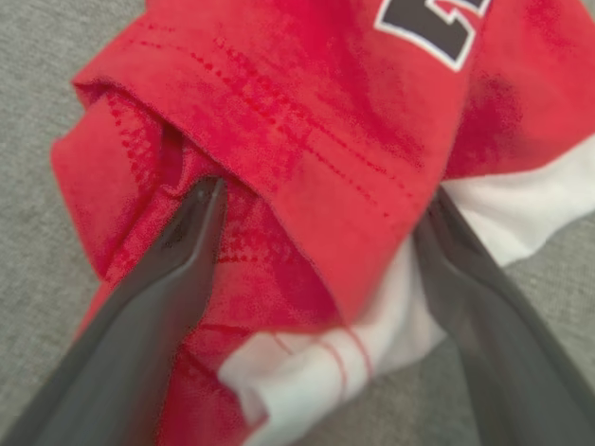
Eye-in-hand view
Q: depth check: pixel x=67, y=4 vs pixel x=335, y=432, which is farther
A: It's pixel x=67, y=4.
Q: Who's farther from the camera here, pixel x=449, y=439 or pixel x=37, y=24?
A: Looks like pixel x=37, y=24.
Q: What's the depth of pixel x=37, y=312 in this frame?
A: Approximately 7.9 centimeters.
Q: Tell me the distance from the viewpoint to pixel x=68, y=84.
A: It's about 9.1 centimeters away.
Q: Could you tell me how far apart pixel x=37, y=24 and pixel x=68, y=84 really are?
A: Approximately 1.9 centimeters.
Q: What distance separates pixel x=77, y=44 from the camera?
A: Depth: 9.4 centimeters.
Q: So how far is pixel x=77, y=44 from pixel x=335, y=432?
A: Roughly 9.0 centimeters in a straight line.
